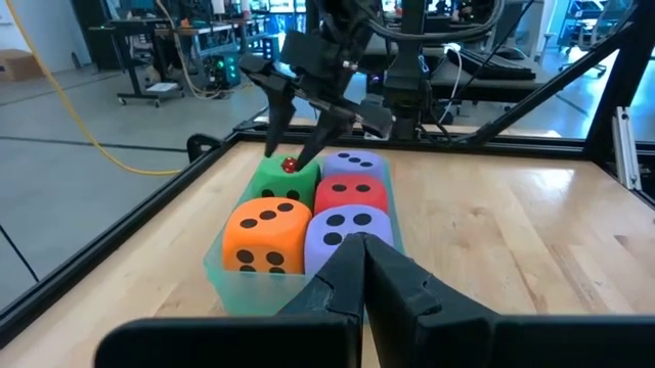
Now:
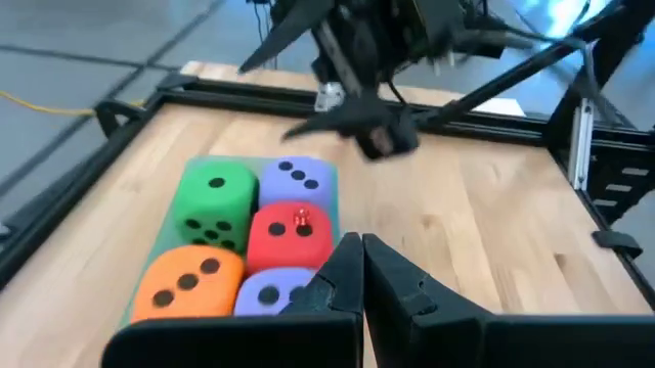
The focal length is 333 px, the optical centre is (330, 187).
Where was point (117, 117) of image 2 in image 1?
[202, 146]
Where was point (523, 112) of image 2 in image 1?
[560, 136]
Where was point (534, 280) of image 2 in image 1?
[595, 254]
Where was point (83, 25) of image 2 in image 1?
[165, 124]
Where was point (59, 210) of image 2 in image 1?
[159, 200]
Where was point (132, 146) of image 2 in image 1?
[214, 166]
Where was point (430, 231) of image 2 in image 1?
[480, 218]
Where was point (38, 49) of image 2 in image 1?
[129, 144]
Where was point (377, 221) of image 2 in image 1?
[426, 211]
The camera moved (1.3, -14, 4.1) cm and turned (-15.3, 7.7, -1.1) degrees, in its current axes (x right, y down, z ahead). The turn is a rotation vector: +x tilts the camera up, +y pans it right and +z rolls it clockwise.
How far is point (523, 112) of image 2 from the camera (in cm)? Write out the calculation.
Same point in image 1: (560, 136)
Lens distortion: small
With the camera's turn undone = (560, 136) rotated by (15.3, -7.7, 1.1) degrees = (515, 51)
Shift in y = 51 - 112 = -61 px
Pixels from centre = 51 - 187 = -136 px
Depth = (focal length * move down - pixels from centre * move ahead) / shift = (333 * (-14) - (-136) * 4.1) / (-61) = (-4662 - (-557.6)) / (-61) = -4104.4 / (-61) = 67.3 cm
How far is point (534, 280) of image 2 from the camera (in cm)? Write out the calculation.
Same point in image 1: (595, 254)
Lens distortion: small
With the camera's turn undone = (595, 254) rotated by (15.3, -7.7, 1.1) degrees = (524, 166)
Shift in y = 166 - 280 = -114 px
Pixels from centre = 166 - 187 = -21 px
Depth = (focal length * move down - pixels from centre * move ahead) / shift = (333 * (-14) - (-21) * 4.1) / (-114) = (-4662 - (-86.1)) / (-114) = -4575.9 / (-114) = 40.1 cm
